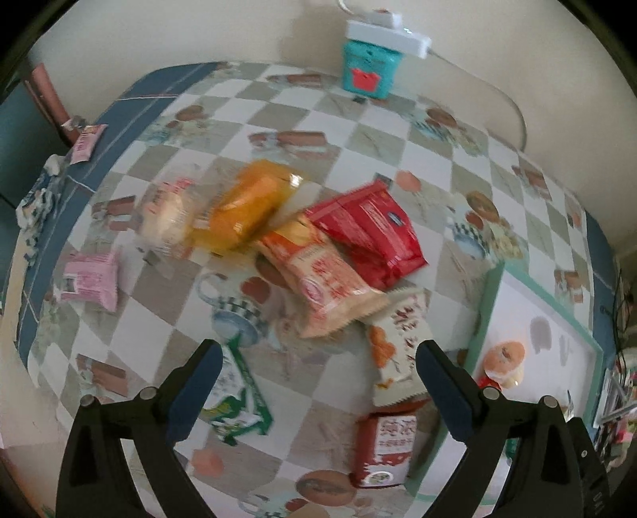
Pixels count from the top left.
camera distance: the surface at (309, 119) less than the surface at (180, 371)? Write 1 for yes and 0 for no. 0
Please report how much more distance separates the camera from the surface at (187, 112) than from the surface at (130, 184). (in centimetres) 4.5 cm
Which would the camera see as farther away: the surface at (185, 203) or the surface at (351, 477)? the surface at (185, 203)
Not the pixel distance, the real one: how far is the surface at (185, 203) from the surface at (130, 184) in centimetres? 14.9 cm
